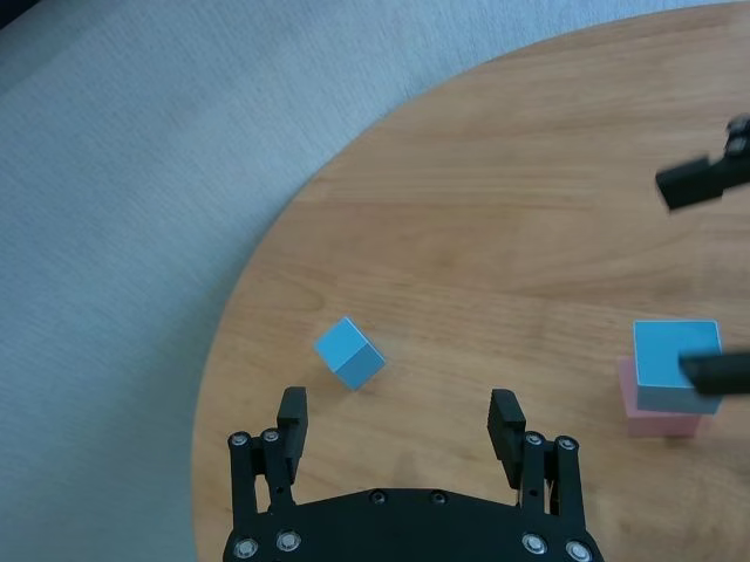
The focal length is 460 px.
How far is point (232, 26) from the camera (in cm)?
37.5
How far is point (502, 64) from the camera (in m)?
0.454
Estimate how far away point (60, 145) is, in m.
0.352
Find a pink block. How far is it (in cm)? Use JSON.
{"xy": [645, 424], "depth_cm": 21.3}
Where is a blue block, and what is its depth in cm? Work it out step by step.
Location: (347, 351)
Edge pixels: (329, 331), (369, 376)
Apparent size = √((369 − 329)² + (376 − 331)²) = 60 px
Physical size ≈ 4.1 cm
Depth = focal length × physical size ÷ apparent size = 460 × 4.1 ÷ 60 = 31.4 cm
